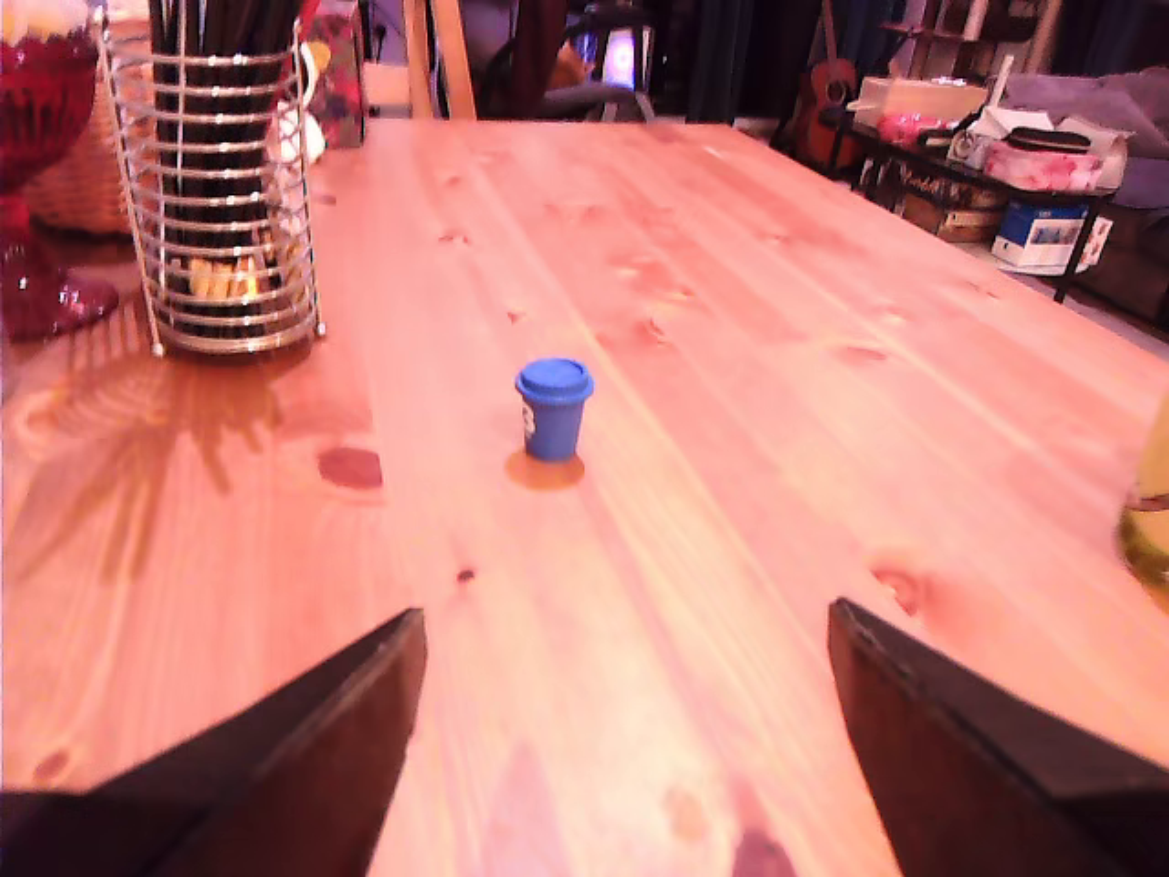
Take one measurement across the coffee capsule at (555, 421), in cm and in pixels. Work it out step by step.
Actual size ~ 5.0 cm
Opposite edges: (555, 357), (555, 463)
Size in pixels = 463 - 357 = 106 px
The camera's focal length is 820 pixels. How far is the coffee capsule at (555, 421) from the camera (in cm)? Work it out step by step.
Depth = focal length * actual size / size in pixels = 820 * 5.0 / 106 = 38.7 cm
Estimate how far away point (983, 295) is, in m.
0.625
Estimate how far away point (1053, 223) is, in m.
2.206
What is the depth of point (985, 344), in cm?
54.6
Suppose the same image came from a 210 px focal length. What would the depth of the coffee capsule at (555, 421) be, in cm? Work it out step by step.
Depth = focal length * actual size / size in pixels = 210 * 5.0 / 106 = 9.9 cm
